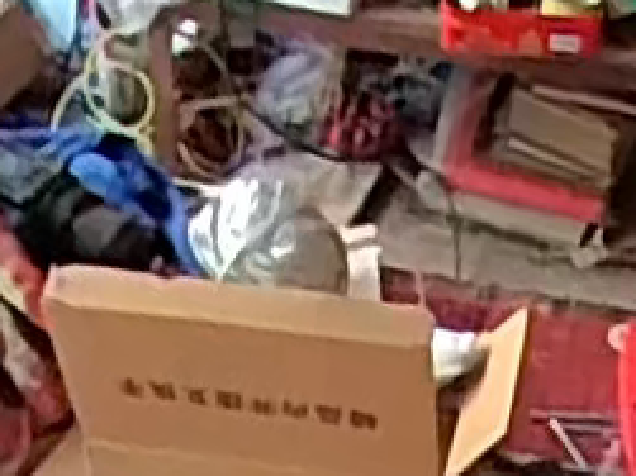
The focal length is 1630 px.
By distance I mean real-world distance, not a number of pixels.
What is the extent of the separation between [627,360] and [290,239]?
0.225 meters

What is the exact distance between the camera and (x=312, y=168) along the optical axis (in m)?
2.933

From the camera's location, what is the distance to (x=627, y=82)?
2569mm

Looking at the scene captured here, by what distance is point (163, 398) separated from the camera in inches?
31.81

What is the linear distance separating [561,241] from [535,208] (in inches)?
3.03

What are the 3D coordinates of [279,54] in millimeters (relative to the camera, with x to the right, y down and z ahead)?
(-66, -329, 2949)

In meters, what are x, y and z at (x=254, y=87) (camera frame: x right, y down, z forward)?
(-0.111, -0.268, 2.934)

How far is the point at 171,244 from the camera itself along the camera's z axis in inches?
41.09

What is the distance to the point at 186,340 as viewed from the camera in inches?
30.50

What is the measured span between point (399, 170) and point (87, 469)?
6.440 ft

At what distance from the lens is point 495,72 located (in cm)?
263.7

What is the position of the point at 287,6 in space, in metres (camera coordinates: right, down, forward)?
(-0.048, -0.378, 2.686)

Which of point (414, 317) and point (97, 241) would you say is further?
point (97, 241)

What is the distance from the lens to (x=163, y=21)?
9.058 ft

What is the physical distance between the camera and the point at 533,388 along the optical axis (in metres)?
1.023

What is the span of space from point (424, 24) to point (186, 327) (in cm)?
185.5

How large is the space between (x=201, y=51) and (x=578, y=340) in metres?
1.874

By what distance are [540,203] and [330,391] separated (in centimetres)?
204.4

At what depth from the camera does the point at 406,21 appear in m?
2.591
